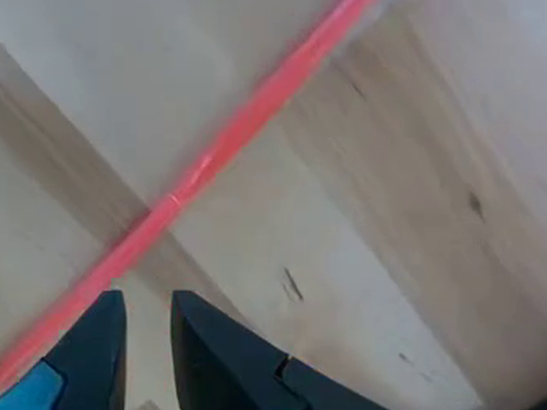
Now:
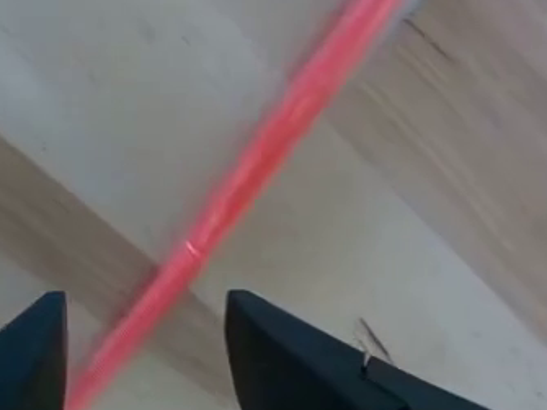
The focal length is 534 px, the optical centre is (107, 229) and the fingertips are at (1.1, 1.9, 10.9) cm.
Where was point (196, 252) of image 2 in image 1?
[178, 204]
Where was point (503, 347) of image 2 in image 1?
[383, 304]
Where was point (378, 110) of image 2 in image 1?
[308, 120]
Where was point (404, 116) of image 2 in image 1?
[325, 127]
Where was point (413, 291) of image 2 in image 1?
[324, 253]
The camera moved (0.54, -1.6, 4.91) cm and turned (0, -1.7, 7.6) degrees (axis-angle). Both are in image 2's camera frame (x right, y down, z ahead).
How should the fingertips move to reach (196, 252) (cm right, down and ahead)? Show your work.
In image 1: (178, 204)
Lens distortion: small
Corrected for the turn = (178, 204) rotated by (0, 1.7, -7.6) degrees = (190, 194)
Disparity in y = 194 - 252 = -58 px
Pixels from centre = 194 - 229 = -35 px
Depth = (focal length * move down - pixels from centre * move ahead) / disparity = (534 * (-1.6) - (-35) * 4.91) / (-58) = (-854.4 - (-171.85)) / (-58) = -682.55 / (-58) = 11.8 cm
Right of the camera = (x - centre x) * depth / focal length = (196 - 107) * 11.8 / 534 = 2.0 cm
Down from the camera = (y - centre y) * depth / focal length = (252 - 229) * 11.8 / 534 = 0.5 cm
Offset = (right, down, depth) - fingertips = (2.0, 0.5, 11.8) - (1.1, 1.9, 10.9) = (0.9, -1.4, 0.9) cm
Between the fingers? maybe
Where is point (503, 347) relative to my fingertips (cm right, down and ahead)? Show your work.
In image 1: (383, 304)
Lens distortion: small
Corrected for the turn = (383, 304) rotated by (0, 1.7, -7.6) degrees = (411, 266)
Disparity in x = 411 - 503 = -92 px
Pixels from centre = 411 - 107 = 304 px
Depth = (focal length * move right - pixels from centre * move ahead) / disparity = (534 * 0.54 - 304 * 4.91) / (-92) = (288.36 - 1492.64) / (-92) = -1204.28 / (-92) = 13.1 cm
Right of the camera: about 9.9 cm
Down from the camera: about 2.9 cm
Offset = (right, down, depth) - fingertips = (9.9, 2.9, 13.1) - (1.1, 1.9, 10.9) = (8.8, 1.0, 2.2) cm
Between the fingers? no
